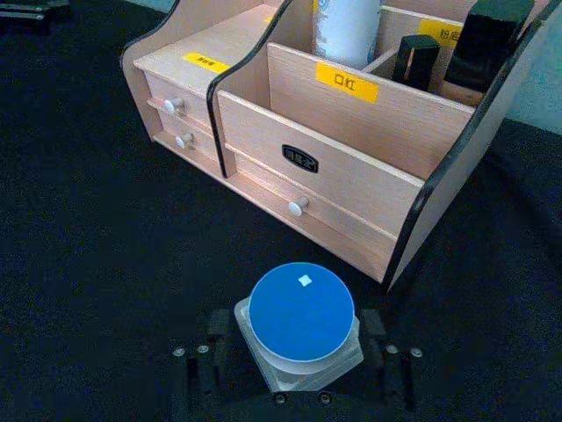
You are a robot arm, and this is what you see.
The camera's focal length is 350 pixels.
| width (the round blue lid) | 5 cm |
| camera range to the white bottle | 23 cm |
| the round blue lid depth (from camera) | 18 cm |
